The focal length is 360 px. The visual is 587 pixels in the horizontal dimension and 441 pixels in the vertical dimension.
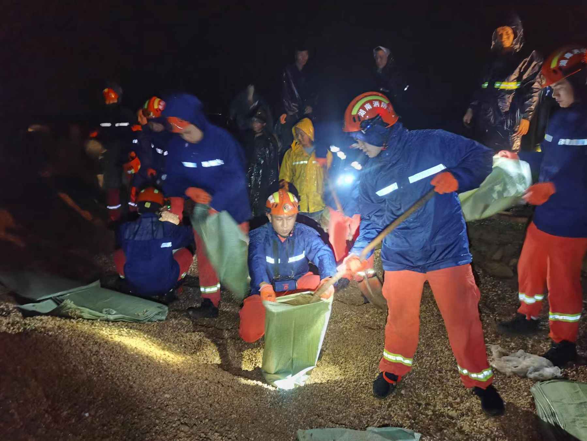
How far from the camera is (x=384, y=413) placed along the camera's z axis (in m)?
2.60

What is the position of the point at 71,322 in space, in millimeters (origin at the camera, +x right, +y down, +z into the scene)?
(-2050, 939, 3345)

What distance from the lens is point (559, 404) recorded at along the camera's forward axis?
2310mm

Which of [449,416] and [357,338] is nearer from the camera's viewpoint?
[449,416]

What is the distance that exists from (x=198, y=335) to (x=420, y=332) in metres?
2.24

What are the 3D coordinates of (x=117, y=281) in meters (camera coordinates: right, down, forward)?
(-2.25, 0.78, 4.64)

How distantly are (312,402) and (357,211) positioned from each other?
59.6 inches

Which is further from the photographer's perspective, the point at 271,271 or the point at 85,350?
the point at 271,271

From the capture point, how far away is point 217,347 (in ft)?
11.7

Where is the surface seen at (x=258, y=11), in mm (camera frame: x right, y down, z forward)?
(-838, -5013, 8711)

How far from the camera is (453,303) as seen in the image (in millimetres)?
2449

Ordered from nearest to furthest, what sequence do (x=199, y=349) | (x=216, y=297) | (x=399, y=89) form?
1. (x=199, y=349)
2. (x=216, y=297)
3. (x=399, y=89)

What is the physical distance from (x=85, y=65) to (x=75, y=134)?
1.79 meters

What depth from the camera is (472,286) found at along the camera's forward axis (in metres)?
2.48

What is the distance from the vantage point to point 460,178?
2398 millimetres

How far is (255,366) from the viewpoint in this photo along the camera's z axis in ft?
10.8

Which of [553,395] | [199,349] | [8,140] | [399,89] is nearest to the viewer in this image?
[553,395]

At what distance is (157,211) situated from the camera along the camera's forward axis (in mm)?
4185

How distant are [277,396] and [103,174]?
210 inches

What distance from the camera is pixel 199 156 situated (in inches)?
154

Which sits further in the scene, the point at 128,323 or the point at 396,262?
the point at 128,323

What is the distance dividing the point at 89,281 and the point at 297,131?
3382 mm

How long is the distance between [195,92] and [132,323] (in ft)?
22.9
